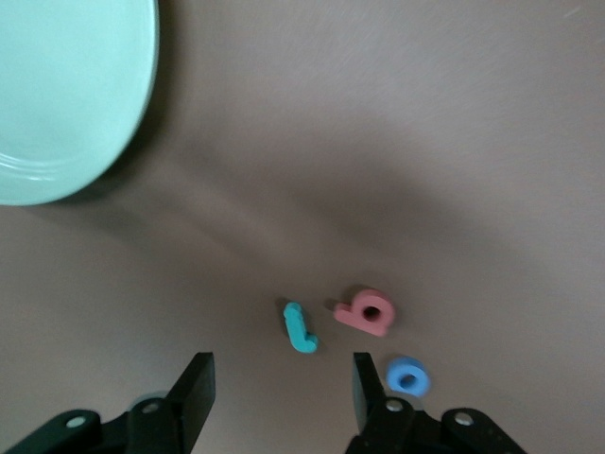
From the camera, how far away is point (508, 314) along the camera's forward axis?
213mm

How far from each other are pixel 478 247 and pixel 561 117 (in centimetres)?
7.5

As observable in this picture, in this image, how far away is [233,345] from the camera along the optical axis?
0.25 meters

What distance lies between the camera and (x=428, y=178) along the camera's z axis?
7.68 inches

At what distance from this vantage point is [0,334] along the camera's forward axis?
10.65 inches

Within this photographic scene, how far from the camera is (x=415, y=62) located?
17.9 cm

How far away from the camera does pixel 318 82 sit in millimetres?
188

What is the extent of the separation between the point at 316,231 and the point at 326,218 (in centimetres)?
1.0

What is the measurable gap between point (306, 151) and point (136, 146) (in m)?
0.10

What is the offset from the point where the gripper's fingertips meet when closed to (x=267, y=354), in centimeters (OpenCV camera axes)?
(-1.5, 2.0, 8.0)

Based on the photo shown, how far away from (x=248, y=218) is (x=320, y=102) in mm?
77

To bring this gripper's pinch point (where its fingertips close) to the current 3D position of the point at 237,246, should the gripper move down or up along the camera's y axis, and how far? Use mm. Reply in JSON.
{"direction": "up", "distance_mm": 53}

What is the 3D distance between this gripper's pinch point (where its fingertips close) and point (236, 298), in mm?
80

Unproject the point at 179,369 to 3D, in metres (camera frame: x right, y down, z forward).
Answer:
(-0.090, 0.098, 0.259)

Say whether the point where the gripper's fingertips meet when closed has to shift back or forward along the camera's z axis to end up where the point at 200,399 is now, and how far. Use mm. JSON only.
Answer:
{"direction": "back", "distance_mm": 25}

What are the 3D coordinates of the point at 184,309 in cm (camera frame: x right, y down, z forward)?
(-8.0, 5.2, 24.2)

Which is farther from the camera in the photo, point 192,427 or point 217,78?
point 217,78

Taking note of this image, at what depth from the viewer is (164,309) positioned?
24.4cm

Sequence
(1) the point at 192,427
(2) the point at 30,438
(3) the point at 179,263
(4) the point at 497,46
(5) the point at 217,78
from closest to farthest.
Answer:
1. (2) the point at 30,438
2. (1) the point at 192,427
3. (4) the point at 497,46
4. (5) the point at 217,78
5. (3) the point at 179,263

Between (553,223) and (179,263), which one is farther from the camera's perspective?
(179,263)

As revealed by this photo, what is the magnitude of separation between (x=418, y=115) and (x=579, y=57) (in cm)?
7.5

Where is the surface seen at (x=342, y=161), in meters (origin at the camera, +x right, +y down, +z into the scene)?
(0.020, -0.038, 0.199)

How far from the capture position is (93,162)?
0.646ft

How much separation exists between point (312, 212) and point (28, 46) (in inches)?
6.95

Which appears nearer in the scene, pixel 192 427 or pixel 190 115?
pixel 192 427

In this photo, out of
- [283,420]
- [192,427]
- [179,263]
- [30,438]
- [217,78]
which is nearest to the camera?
[30,438]

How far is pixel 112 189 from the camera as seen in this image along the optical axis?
0.728 ft
